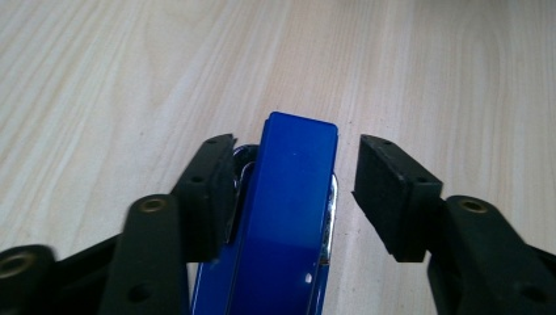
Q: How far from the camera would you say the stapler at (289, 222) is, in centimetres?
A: Roughly 8.8 centimetres.
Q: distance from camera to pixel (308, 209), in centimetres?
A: Pixel (308, 209) sits about 8.9 centimetres away.
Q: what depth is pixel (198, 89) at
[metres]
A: Somewhere near 0.157 metres.
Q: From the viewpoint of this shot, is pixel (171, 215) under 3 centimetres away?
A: no
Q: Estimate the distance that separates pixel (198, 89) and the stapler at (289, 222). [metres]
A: Close to 0.102 metres.
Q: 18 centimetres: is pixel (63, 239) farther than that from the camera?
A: no
